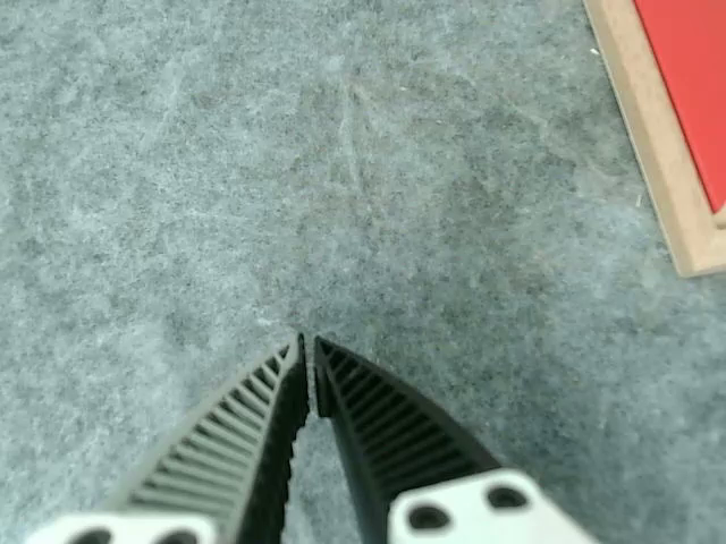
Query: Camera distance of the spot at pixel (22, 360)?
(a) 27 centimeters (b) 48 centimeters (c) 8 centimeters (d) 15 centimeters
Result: d
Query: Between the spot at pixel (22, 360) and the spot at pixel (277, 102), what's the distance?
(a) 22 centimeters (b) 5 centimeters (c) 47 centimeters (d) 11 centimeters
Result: d
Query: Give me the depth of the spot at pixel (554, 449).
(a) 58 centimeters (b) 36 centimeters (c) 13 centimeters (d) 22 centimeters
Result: c
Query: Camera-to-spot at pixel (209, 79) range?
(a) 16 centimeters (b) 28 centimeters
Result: a
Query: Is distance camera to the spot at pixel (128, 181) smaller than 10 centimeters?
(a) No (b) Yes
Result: a
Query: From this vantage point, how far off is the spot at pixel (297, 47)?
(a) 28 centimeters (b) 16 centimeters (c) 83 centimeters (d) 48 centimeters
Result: b
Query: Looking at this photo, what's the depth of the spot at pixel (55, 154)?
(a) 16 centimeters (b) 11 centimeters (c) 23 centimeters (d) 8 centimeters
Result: a
